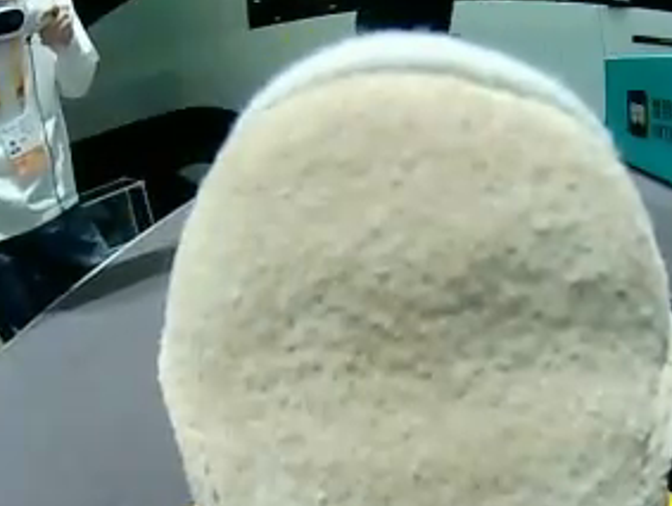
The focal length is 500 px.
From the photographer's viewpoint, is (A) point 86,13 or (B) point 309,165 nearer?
(B) point 309,165

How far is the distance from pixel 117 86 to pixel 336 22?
1232mm

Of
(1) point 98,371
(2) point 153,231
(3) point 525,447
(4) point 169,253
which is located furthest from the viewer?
(2) point 153,231

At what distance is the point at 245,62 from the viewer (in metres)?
2.454

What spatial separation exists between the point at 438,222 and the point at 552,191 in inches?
0.49

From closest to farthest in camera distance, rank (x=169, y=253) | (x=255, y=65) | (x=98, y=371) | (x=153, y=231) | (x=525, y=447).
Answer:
(x=525, y=447) → (x=98, y=371) → (x=169, y=253) → (x=153, y=231) → (x=255, y=65)

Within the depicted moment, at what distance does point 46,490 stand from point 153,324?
16.1cm

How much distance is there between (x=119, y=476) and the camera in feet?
0.602

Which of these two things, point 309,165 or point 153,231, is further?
point 153,231

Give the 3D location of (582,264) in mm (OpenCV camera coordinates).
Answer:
(26, 1, 48)

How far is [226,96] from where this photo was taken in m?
2.505

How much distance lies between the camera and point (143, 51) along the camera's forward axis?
2.486 metres

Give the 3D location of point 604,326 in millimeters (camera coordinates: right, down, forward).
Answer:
(29, 8, 48)

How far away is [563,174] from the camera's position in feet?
0.159

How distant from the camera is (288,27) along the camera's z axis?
2.394 meters

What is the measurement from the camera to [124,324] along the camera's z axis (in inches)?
13.66

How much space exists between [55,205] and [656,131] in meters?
1.249

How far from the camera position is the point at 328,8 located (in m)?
2.389

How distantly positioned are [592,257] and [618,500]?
2.9cm

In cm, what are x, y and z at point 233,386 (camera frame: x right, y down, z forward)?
(-1.2, 1.5, 5.6)

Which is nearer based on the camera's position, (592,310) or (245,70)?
(592,310)

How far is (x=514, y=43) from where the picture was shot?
7.452 feet

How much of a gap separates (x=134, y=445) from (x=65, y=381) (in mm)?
111
